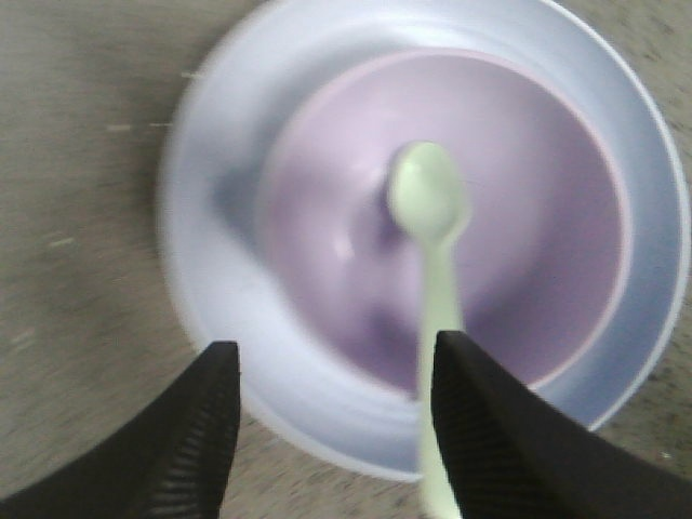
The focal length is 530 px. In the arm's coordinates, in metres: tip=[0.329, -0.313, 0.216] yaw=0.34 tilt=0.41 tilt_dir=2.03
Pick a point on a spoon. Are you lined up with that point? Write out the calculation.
Spoon: pixel (428, 202)
Spot straight below the gripper: (341, 311)
Error right in the picture: about 0.039 m
Error up in the picture: about 0.049 m
Picture right, in the arm's axes = (cos(yaw), sin(yaw)) = (cos(0.34), sin(0.34)) = (0.943, 0.333)
Picture up, in the arm's axes = (-sin(yaw), cos(yaw)) = (-0.333, 0.943)
Move = error right * picture right + error up * picture up = 0.039 * (0.943, 0.333) + 0.049 * (-0.333, 0.943) = (0.020, 0.059) m
Target = tip + move = (0.329, -0.313) + (0.020, 0.059) = (0.349, -0.254) m
Distance to move = sqrt(0.020^2 + 0.059^2) = 0.062 m
Lined up (within 0.02 m)? 0.062 >= 0.02, so no
